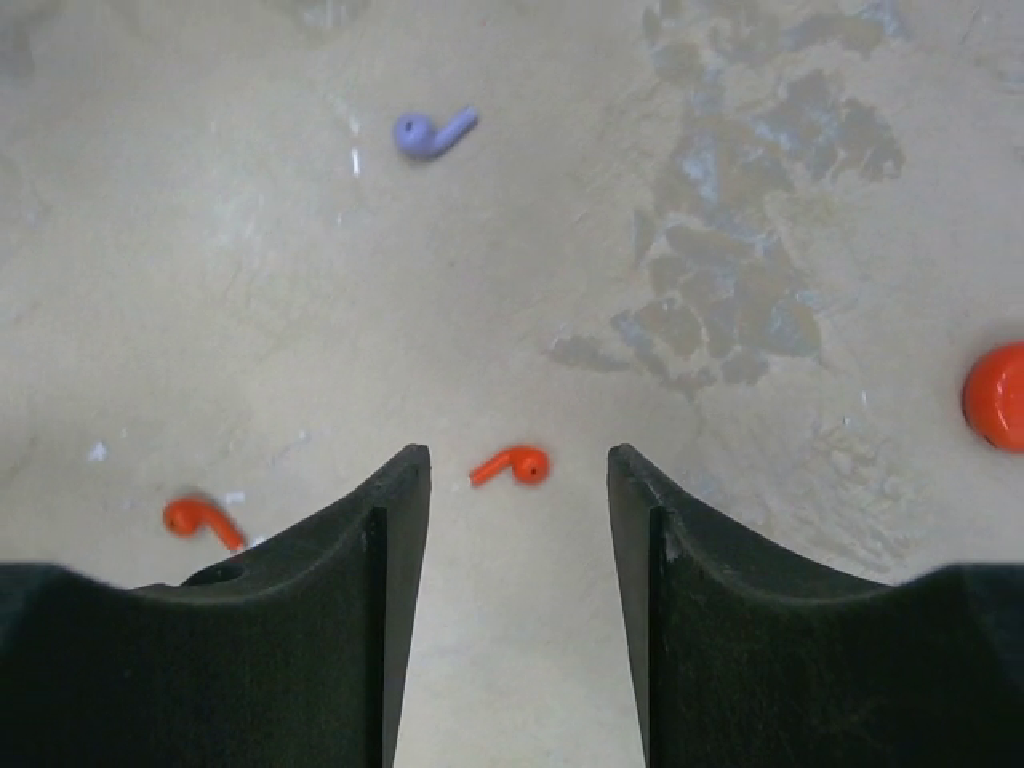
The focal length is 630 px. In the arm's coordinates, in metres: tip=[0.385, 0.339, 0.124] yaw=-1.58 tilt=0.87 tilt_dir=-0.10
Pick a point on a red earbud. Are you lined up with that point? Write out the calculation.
Red earbud: at (516, 463)
Spot straight below the gripper: (494, 423)
Error right in the image ≈ 0.008 m
Error up in the image ≈ -0.015 m
Image right, in the arm's axes = (cos(yaw), sin(yaw)) = (cos(-1.58), sin(-1.58)) = (-0.009, -1.000)
Image up, in the arm's axes = (-sin(yaw), cos(yaw)) = (1.000, -0.009)
Move = error right · image right + error up · image up = 0.008 · (-0.009, -1.000) + (-0.015) · (1.000, -0.009) = (-0.015, -0.008) m
New position = tip + move = (0.385, 0.339) + (-0.015, -0.008) = (0.370, 0.331) m
Distance to move = √((-0.015)² + (-0.008)²) = 0.017 m
Lined up (within 0.02 m)? 0.017 < 0.02, so yes
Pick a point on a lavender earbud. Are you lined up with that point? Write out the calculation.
Lavender earbud: at (428, 133)
Spot straight below the gripper: (494, 423)
Error right in the image ≈ -0.024 m
Error up in the image ≈ 0.111 m
Image right, in the arm's axes = (cos(yaw), sin(yaw)) = (cos(-1.58), sin(-1.58)) = (-0.009, -1.000)
Image up, in the arm's axes = (-sin(yaw), cos(yaw)) = (1.000, -0.009)
Move = error right · image right + error up · image up = -0.024 · (-0.009, -1.000) + 0.111 · (1.000, -0.009) = (0.111, 0.023) m
New position = tip + move = (0.385, 0.339) + (0.111, 0.023) = (0.496, 0.362) m
Distance to move = √(0.111² + 0.023²) = 0.113 m
Lined up (within 0.02 m)? 0.113 ≥ 0.02, so no
